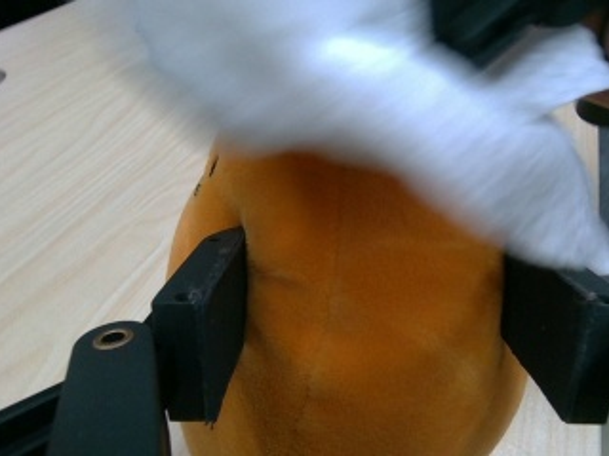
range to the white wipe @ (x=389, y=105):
64 mm
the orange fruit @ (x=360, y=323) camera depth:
77 mm
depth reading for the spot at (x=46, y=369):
191 mm
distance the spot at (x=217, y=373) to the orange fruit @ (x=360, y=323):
27 mm
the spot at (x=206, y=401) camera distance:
71 mm
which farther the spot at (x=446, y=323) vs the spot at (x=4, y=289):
the spot at (x=4, y=289)
